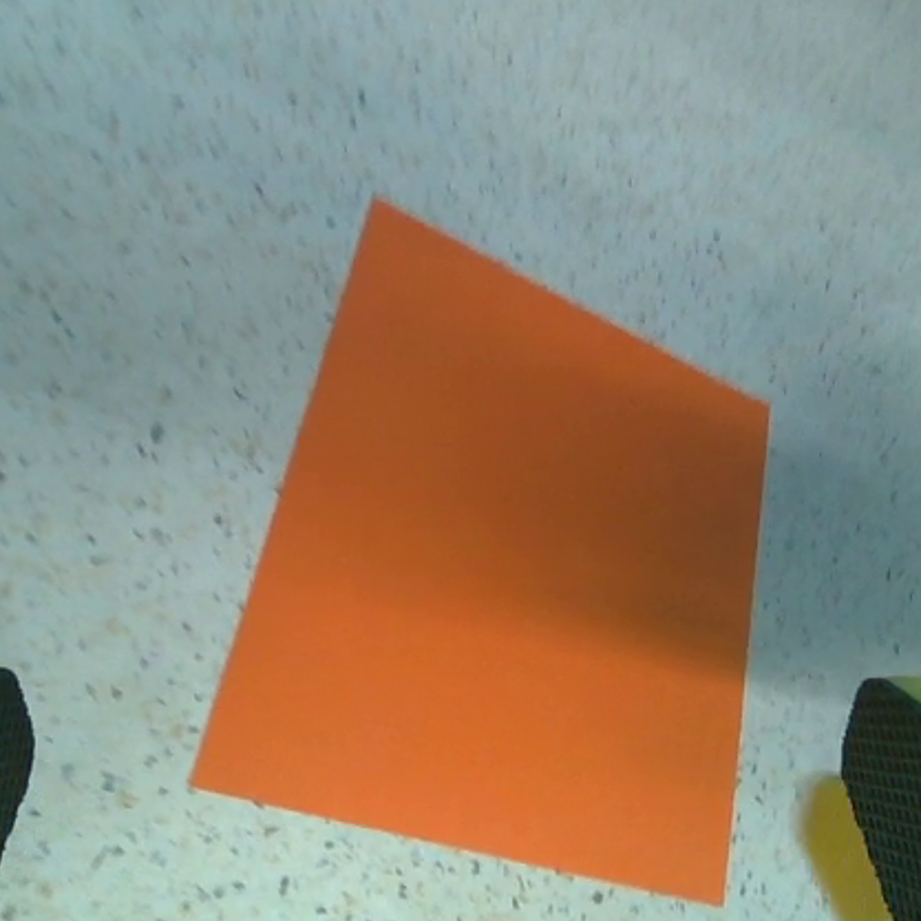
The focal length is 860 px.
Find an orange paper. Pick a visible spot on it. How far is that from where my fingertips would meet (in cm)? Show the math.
Where the fingertips would meet: at (435, 714), depth ≈ 9.3 cm
Orange paper: at (491, 659), depth ≈ 27.1 cm
Forward = object depth − fingertip depth = 27.1 − 9.3 = 17.8 cm
Right of the fingertips ≈ 2.0 cm
Down from the fingertips ≈ 4.8 cm
Total distance = √(forward² + right² + down²) = √(17.8² + 2.0² + 4.8²) = 18.5 cm
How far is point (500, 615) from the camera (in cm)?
27.6
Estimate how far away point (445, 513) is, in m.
0.28
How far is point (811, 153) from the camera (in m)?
0.43
